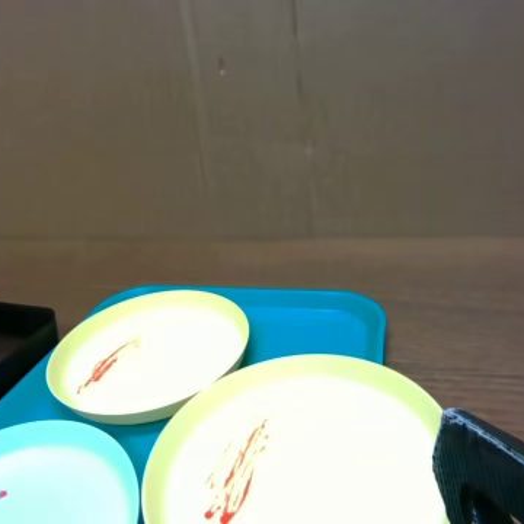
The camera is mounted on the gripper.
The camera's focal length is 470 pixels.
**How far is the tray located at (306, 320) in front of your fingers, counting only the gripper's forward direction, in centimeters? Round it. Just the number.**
31

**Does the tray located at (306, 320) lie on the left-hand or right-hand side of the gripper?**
right

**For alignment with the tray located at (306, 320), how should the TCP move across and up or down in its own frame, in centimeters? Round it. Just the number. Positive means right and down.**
(9, 17)

